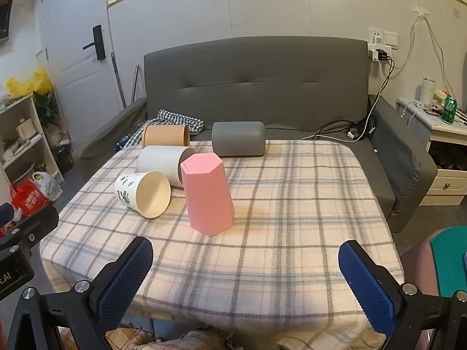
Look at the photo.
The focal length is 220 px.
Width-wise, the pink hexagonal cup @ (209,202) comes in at 5.6 centimeters.
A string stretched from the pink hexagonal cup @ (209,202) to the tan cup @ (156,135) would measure 23.2 centimeters.
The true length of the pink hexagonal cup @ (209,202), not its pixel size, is 10.8 centimeters.
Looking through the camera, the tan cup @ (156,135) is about 42.0 centimeters away.
